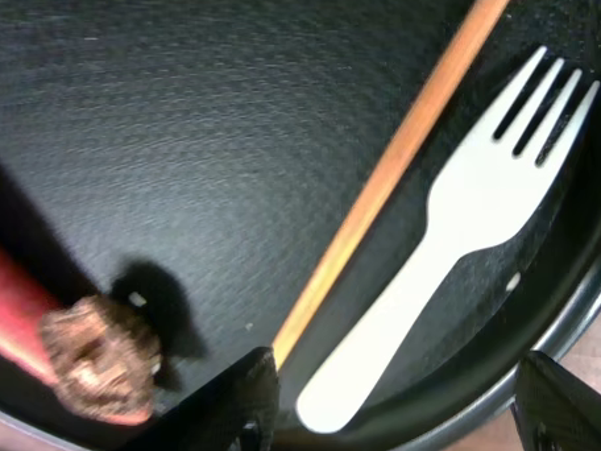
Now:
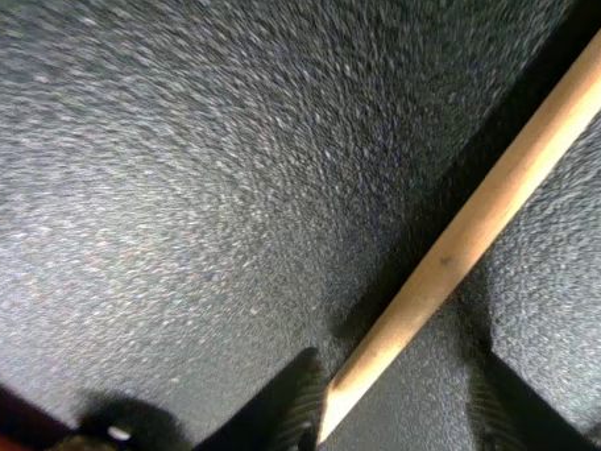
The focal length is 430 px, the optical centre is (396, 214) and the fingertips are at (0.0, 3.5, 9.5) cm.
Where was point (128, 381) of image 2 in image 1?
[170, 253]
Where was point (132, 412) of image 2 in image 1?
[156, 280]
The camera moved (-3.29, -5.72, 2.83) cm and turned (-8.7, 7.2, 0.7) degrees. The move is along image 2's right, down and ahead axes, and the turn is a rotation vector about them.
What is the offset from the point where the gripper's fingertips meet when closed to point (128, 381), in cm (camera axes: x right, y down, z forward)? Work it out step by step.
In image 1: (170, 253)
Lens distortion: small
Without the rotation = (170, 253) rotated by (8.7, -7.2, -0.7) degrees = (97, 191)
Shift in y = 191 - 381 = -190 px
Pixels from centre = 191 - 214 = -23 px
Depth = (focal length · move down - pixels from centre · move ahead) / shift = (430 · (-5.72) - (-23) · 2.83) / (-190) = (-2459.6 - (-65.09)) / (-190) = -2394.51 / (-190) = 12.6 cm
Right of the camera ≈ -8.0 cm
Down from the camera ≈ 5.0 cm
Offset = (right, down, depth) - fingertips = (-8.0, 5.0, 12.6) - (0.0, 3.5, 9.5) = (-8.0, 1.5, 3.1) cm
If I closed now, would that point be between the fingertips? no
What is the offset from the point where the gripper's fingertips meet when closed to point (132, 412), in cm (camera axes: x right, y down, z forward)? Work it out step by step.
In image 1: (156, 280)
Lens distortion: small
Without the rotation = (156, 280) rotated by (8.7, -7.2, -0.7) degrees = (84, 220)
Shift in y = 220 - 412 = -192 px
Pixels from centre = 220 - 214 = 6 px
Depth = (focal length · move down - pixels from centre · move ahead) / shift = (430 · (-5.72) - 6 · 2.83) / (-192) = (-2459.6 - 16.98) / (-192) = -2476.58 / (-192) = 12.9 cm
Right of the camera ≈ -8.1 cm
Down from the camera ≈ 6.0 cm
Offset = (right, down, depth) - fingertips = (-8.1, 6.0, 12.9) - (0.0, 3.5, 9.5) = (-8.1, 2.5, 3.4) cm
If I closed now, would that point be between the fingertips? no
